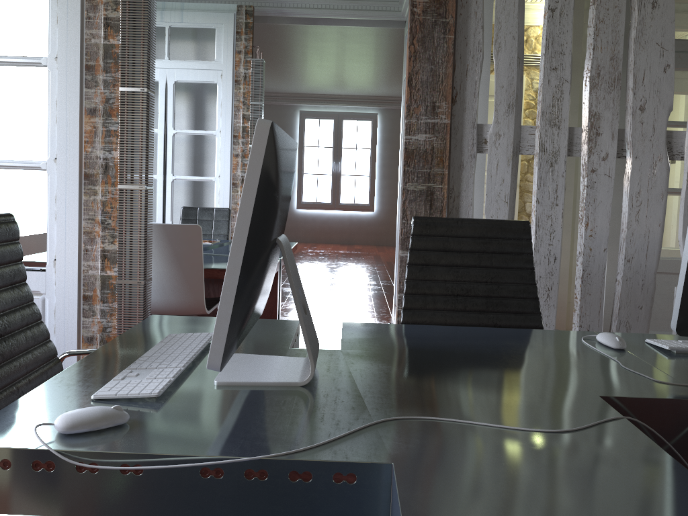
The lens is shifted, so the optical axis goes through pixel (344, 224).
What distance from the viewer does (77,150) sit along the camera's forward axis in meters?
2.48

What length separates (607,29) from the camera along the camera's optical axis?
2.37 metres

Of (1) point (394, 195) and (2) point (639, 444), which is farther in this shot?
(1) point (394, 195)

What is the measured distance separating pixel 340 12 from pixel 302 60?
3.12 metres

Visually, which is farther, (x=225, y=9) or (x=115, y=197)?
(x=225, y=9)

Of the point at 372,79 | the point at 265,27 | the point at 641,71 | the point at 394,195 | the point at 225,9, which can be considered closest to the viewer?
the point at 641,71

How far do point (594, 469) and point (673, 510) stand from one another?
0.12 meters

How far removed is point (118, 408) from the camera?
0.92 metres

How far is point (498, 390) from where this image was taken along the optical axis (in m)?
1.15

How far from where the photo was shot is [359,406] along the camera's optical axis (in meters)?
1.03

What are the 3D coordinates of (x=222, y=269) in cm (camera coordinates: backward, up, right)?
(-323, -24, -66)

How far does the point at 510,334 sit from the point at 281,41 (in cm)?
678

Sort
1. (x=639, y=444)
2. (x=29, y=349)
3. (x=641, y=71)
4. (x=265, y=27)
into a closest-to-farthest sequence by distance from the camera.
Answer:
(x=639, y=444) < (x=29, y=349) < (x=641, y=71) < (x=265, y=27)

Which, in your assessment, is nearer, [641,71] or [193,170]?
[641,71]

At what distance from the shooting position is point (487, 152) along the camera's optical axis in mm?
2420

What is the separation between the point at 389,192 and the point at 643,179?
9750 mm

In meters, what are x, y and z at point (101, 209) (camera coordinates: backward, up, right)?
(-2.48, 0.06, -1.01)

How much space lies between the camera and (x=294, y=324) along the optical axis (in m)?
1.63

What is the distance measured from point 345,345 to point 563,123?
147 cm

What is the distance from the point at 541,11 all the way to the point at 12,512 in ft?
19.8

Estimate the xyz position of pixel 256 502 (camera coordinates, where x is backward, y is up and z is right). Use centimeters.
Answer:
(-83, -39, -12)

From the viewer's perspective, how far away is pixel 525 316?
2028 mm

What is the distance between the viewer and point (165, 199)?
5.62 m
